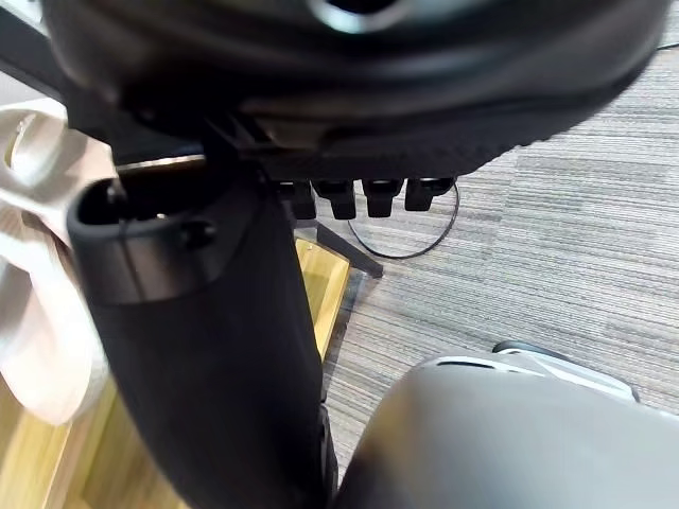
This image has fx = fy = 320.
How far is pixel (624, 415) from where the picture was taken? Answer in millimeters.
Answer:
~89 millimetres
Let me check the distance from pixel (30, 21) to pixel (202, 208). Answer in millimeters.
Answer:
~190 millimetres
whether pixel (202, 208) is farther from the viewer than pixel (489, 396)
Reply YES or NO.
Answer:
NO
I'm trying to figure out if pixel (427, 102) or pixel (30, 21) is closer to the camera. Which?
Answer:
pixel (427, 102)
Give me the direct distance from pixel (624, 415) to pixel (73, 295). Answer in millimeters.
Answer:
~290 millimetres
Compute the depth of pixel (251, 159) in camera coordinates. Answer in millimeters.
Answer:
~59 millimetres
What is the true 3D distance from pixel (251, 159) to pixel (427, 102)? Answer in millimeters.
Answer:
~32 millimetres
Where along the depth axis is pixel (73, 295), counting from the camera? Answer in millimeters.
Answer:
~212 millimetres
